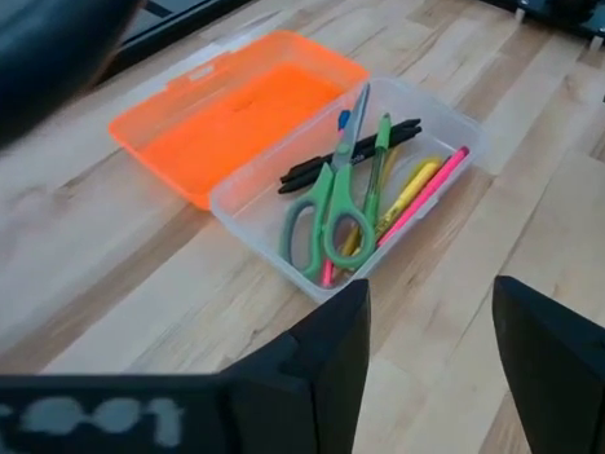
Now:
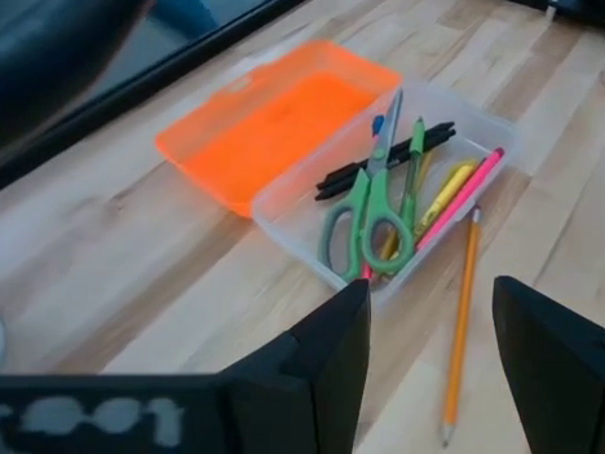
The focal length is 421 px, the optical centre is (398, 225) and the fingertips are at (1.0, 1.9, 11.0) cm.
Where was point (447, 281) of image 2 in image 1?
[409, 277]
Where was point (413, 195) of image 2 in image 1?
[376, 192]
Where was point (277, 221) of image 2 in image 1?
[237, 214]
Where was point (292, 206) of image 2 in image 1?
[254, 199]
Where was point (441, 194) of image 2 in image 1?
[405, 191]
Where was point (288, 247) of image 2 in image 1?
[249, 241]
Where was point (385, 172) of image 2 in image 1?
[350, 167]
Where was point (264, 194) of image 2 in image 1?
[224, 186]
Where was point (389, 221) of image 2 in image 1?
[352, 217]
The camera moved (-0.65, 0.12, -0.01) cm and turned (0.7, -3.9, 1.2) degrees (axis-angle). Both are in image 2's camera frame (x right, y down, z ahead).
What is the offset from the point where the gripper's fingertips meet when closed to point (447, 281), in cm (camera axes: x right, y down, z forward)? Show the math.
Match in image 1: (409, 277)
Lens distortion: small
Corrected for the turn = (409, 277) rotated by (-0.7, 3.9, -1.2) degrees = (439, 282)
Parallax in x = 439 - 447 = -8 px, too small to triangulate
Estimated depth ≈ 32.5 cm
Right of the camera = (x - centre x) · depth / focal length = (447 - 398) · 32.5 / 421 = 3.8 cm
Down from the camera = (y - centre y) · depth / focal length = (281 - 225) · 32.5 / 421 = 4.3 cm
From the fingertips = (right, down, depth) - fingertips = (3.8, 4.3, 32.5) - (1.0, 1.9, 11.0) = (2.8, 2.4, 21.5) cm
Is that point where the fingertips would close? no
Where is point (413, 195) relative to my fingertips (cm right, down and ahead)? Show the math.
Match in image 1: (376, 192)
Lens distortion: small
Corrected for the turn = (376, 192) rotated by (-0.7, 3.9, -1.2) degrees = (404, 197)
Parallax in x = 404 - 413 = -9 px, too small to triangulate
Estimated depth ≈ 35.0 cm
Right of the camera = (x - centre x) · depth / focal length = (413 - 398) · 35.0 / 421 = 1.2 cm
Down from the camera = (y - centre y) · depth / focal length = (195 - 225) · 35.0 / 421 = -2.5 cm
From the fingertips = (right, down, depth) - fingertips = (1.2, -2.5, 35.0) - (1.0, 1.9, 11.0) = (0.2, -4.4, 24.0) cm
Is that point where the fingertips would close? no
